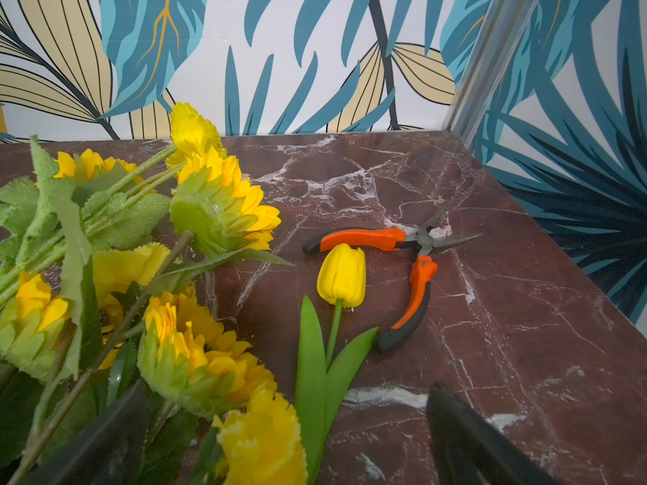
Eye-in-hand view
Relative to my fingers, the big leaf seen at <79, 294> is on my left.
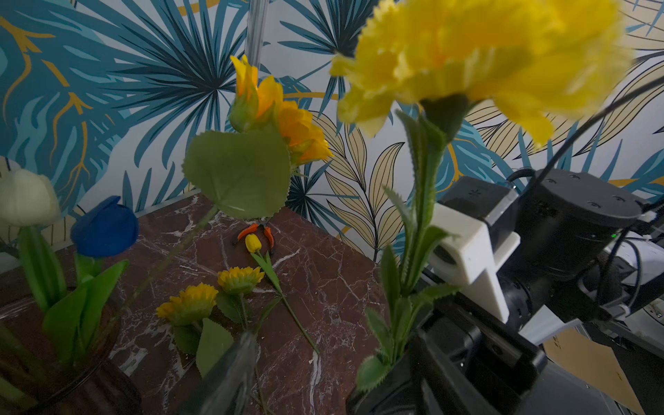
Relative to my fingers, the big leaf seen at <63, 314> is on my left.
